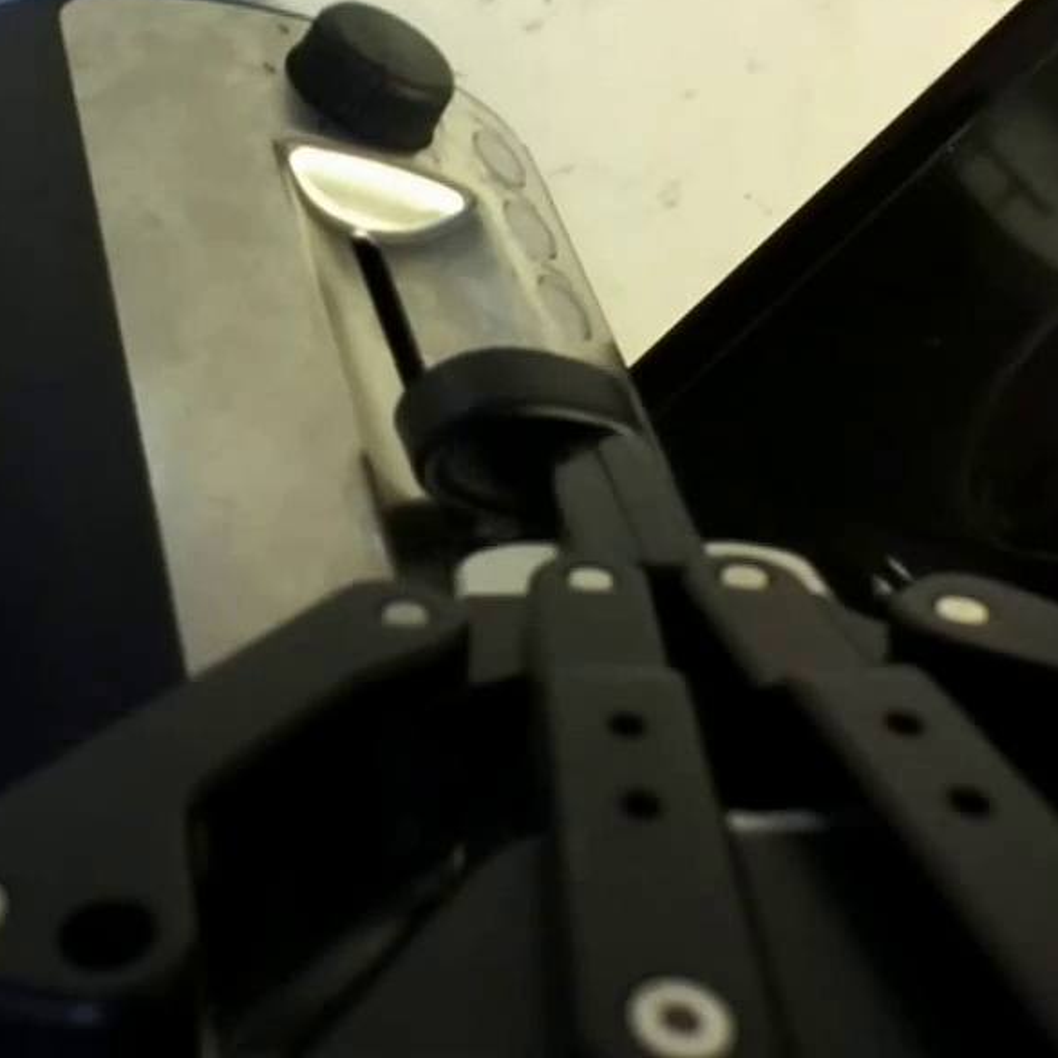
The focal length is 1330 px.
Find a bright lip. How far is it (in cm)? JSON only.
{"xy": [380, 194], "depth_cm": 22.1}
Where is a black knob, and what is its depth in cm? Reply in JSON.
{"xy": [371, 76], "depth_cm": 22.4}
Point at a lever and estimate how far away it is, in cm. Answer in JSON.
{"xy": [516, 389], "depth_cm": 17.5}
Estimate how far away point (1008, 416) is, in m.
0.439
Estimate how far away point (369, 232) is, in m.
0.220
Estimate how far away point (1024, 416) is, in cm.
44.2
